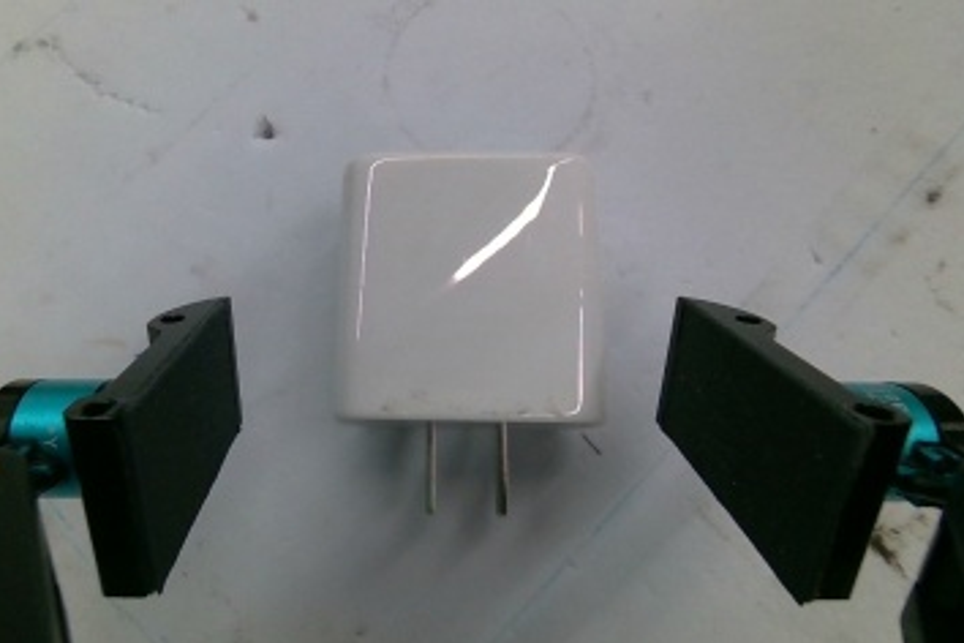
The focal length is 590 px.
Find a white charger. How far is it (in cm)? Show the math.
Pixel: (469, 292)
Edge pixels: (339, 333), (603, 333)
Span in pixels = 603 - 339 = 264 px
Actual span ~ 4.6 cm
Distance from the camera = focal length * actual span / span in pixels = 590 * 4.6 / 264 = 10.3 cm
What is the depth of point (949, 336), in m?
0.122
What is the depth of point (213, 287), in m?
0.133
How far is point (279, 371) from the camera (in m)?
0.128
